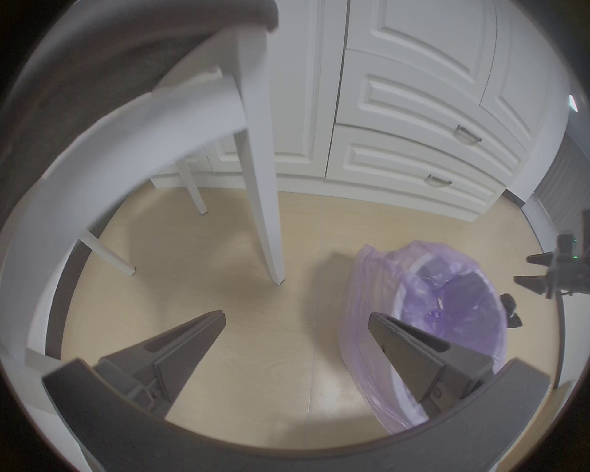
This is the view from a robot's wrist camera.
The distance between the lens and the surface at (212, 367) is 26.6 cm.
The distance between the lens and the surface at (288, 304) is 36.0 cm.
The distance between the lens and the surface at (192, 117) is 6.8 cm.
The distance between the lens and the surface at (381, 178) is 46.1 cm.
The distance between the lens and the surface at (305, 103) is 31.9 cm.
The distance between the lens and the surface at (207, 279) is 38.3 cm.
